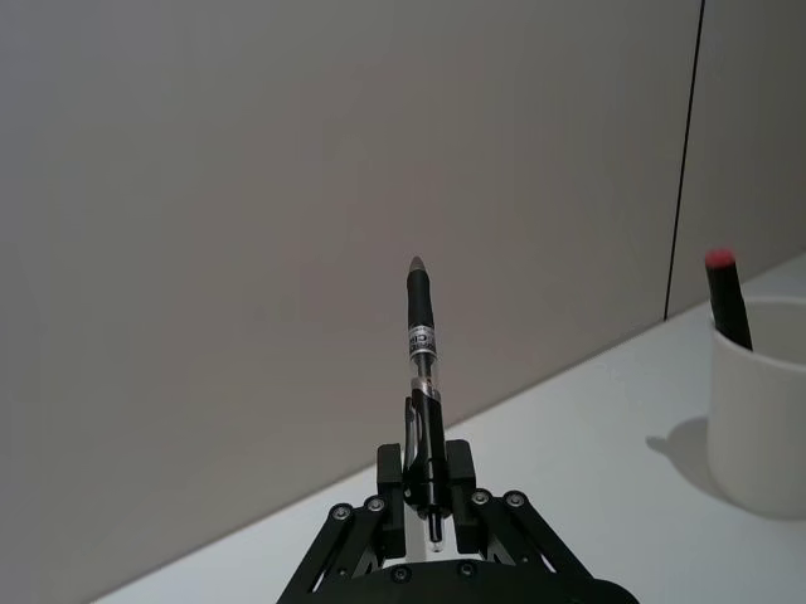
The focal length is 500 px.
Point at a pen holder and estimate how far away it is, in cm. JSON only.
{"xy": [757, 422], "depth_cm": 27.4}
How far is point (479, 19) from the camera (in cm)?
30.1
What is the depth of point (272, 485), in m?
0.319
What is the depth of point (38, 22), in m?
0.197
